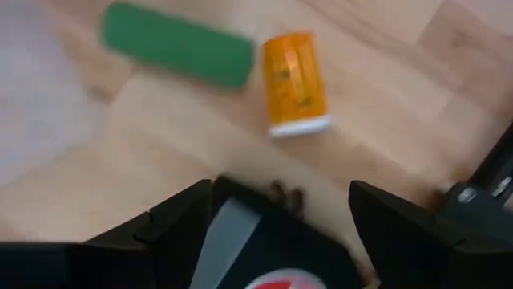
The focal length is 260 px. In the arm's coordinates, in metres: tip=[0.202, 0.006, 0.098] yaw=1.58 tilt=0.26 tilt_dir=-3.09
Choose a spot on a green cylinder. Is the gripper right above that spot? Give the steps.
Green cylinder: at (177, 44)
Where the gripper would land: (271, 154)
Gap right in the picture ≈ -0.066 m
Gap up in the picture ≈ 0.080 m
Picture right, in the arm's axes = (cos(yaw), sin(yaw)) = (cos(1.58), sin(1.58)) = (-0.009, 1.000)
Picture up, in the arm's axes = (-sin(yaw), cos(yaw)) = (-1.000, -0.009)
Move = gap right × picture right + gap up × picture up = -0.066 × (-0.009, 1.000) + 0.080 × (-1.000, -0.009) = (-0.079, -0.067) m
Goal = tip + move = (0.202, 0.006) + (-0.079, -0.067) = (0.123, -0.061) m
Distance to move = √((-0.079)² + (-0.067)²) = 0.104 m
Lined up (within 0.02 m)? 0.104 ≥ 0.02, so no
